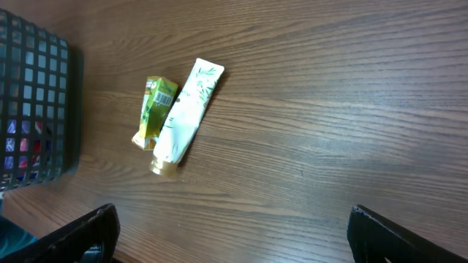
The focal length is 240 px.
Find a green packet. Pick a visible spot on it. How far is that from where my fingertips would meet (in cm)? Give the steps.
Where the fingertips would meet: at (231, 217), depth ~ 9.5 cm
Green packet: at (161, 88), depth ~ 42.0 cm
Forward = object depth - fingertip depth = 42.0 - 9.5 = 32.5 cm
Right of the fingertips ~ -12.3 cm
Down from the fingertips ~ -11.0 cm
Straight-line distance = sqrt(forward**2 + right**2 + down**2) = sqrt(32.5**2 + (-12.3)**2 + (-11.0)**2) = 36.4 cm
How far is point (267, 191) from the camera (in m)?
0.368
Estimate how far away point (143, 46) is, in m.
0.515
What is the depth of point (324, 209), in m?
0.329
